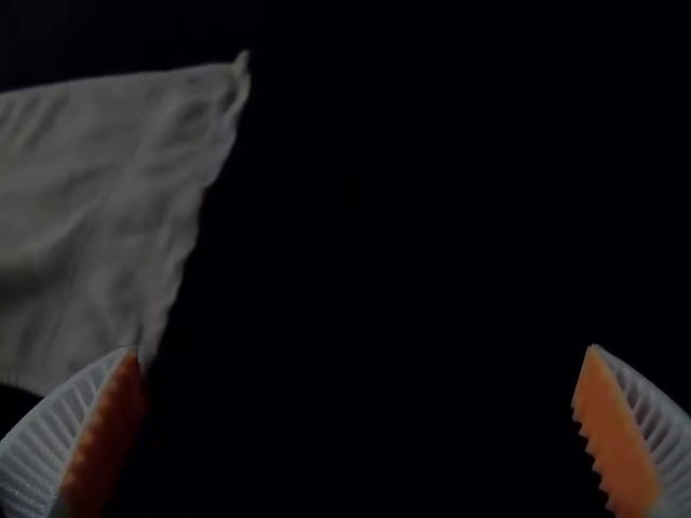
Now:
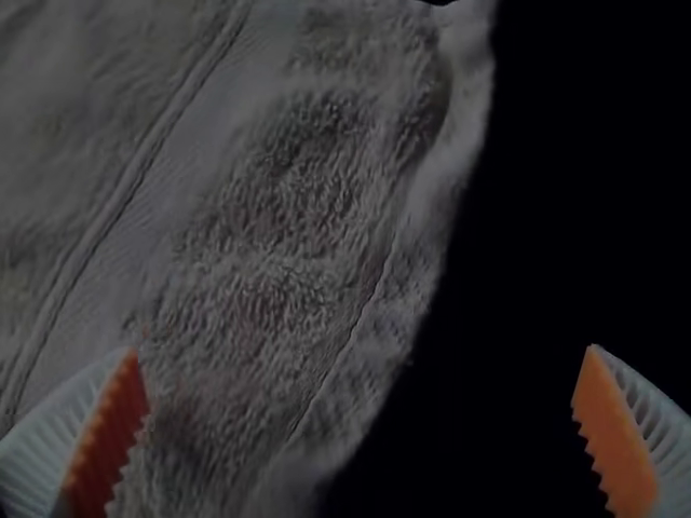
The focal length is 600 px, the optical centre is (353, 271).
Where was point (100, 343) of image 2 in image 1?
[128, 188]
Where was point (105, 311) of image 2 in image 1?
[129, 179]
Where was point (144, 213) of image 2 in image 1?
[139, 150]
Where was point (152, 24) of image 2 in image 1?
[127, 94]
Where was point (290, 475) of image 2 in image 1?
[195, 196]
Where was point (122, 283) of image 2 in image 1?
[134, 170]
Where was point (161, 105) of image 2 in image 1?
[138, 119]
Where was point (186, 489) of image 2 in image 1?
[162, 213]
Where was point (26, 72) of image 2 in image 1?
[72, 123]
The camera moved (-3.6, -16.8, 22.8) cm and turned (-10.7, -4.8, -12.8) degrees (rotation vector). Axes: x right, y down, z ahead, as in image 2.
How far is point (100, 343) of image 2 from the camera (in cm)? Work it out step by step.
In image 1: (128, 188)
Lens distortion: too large to triangulate
Depth ≈ 12.8 cm
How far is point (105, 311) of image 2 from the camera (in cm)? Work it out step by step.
In image 1: (129, 179)
Lens distortion: too large to triangulate
Depth ≈ 13.1 cm
